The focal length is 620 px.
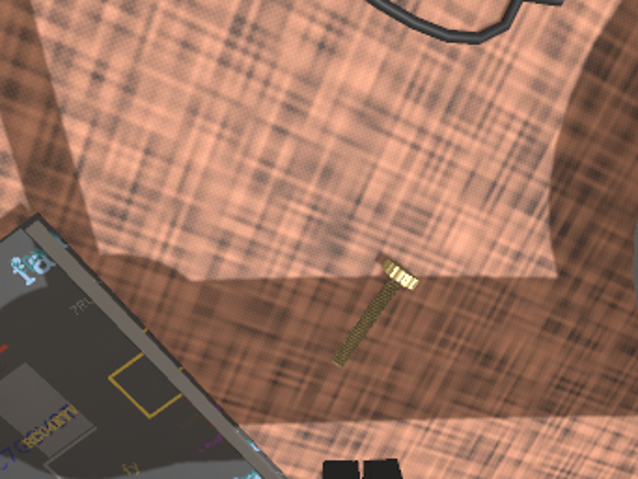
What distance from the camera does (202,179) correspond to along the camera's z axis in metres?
0.21

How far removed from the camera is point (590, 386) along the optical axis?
0.26 metres

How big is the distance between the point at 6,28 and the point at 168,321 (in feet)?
0.34

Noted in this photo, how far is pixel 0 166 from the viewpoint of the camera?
0.647ft

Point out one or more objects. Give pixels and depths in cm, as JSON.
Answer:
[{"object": "bolt", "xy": [375, 310], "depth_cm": 22.4}]

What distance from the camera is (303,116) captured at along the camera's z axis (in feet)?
0.69

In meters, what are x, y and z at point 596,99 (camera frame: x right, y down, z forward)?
(0.100, -0.049, 0.229)

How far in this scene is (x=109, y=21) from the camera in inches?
7.59

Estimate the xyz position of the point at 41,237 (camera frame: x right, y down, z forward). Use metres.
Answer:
(-0.087, 0.000, 0.195)

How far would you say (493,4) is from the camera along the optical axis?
0.21 metres

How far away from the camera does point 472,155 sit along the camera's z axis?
22.5 centimetres

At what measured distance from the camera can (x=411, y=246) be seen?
0.756 feet
